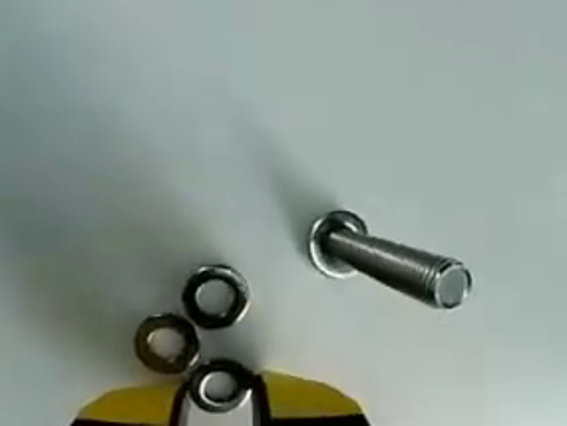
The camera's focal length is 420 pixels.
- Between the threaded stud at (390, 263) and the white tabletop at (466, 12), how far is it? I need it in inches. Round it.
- A string stretched from the white tabletop at (466, 12) to the threaded stud at (390, 263) would measure 4 inches.
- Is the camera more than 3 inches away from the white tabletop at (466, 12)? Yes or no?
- Yes.
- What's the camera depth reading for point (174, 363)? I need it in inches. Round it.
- Point (174, 363) is at a depth of 5 inches.
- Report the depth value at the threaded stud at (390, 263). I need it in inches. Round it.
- The distance between the lens and the threaded stud at (390, 263) is 3 inches.
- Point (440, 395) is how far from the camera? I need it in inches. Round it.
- The camera is separated from point (440, 395) by 6 inches.
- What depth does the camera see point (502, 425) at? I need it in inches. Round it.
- Seen from the camera, point (502, 425) lies at a depth of 6 inches.
